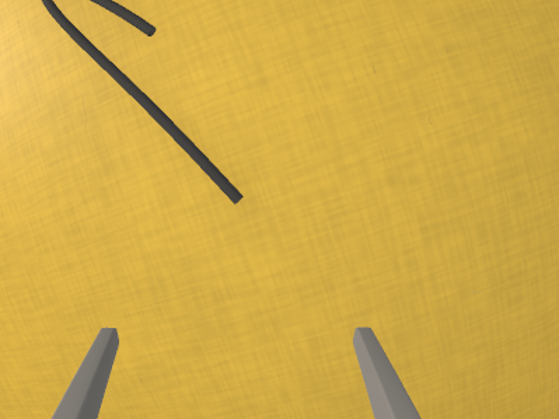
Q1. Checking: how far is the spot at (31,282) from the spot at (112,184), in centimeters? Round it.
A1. Roughly 8 centimeters.

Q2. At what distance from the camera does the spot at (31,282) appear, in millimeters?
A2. Roughly 205 millimeters.

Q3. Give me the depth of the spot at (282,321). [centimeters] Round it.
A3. Roughly 20 centimeters.

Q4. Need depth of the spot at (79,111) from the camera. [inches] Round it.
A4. Its depth is about 8 inches.

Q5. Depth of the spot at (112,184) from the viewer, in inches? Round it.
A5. I'd estimate 8 inches.

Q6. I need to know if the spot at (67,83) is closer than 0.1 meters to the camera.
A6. no

